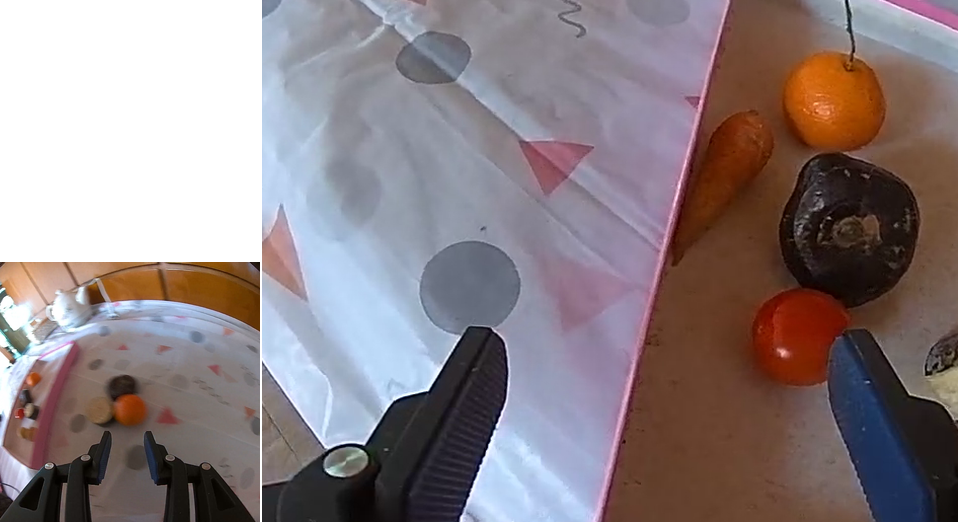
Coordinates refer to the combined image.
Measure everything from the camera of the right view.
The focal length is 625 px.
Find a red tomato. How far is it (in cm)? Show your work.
Pixel: (798, 337)
Edge pixels: (774, 381), (814, 289)
Apparent span = sqrt((814 - 774)^2 + (381 - 289)^2) = 100 px
Real span ≈ 2.9 cm
Depth = focal length * real span / apparent span = 625 * 2.9 / 100 = 18.1 cm
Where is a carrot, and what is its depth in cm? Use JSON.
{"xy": [722, 177], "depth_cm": 20.7}
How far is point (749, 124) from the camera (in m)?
0.215
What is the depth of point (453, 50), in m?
0.239
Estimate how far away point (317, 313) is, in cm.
18.3
